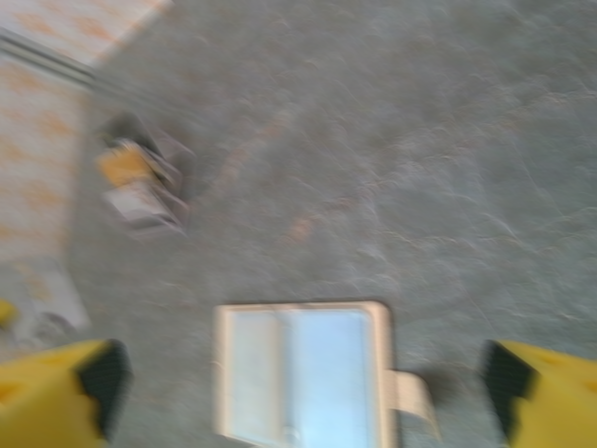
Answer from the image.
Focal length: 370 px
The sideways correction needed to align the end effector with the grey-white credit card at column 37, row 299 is 8.6 inches left.
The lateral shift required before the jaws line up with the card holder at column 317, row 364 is 0.4 inches right.
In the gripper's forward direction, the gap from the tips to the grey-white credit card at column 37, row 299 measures 6.7 inches.
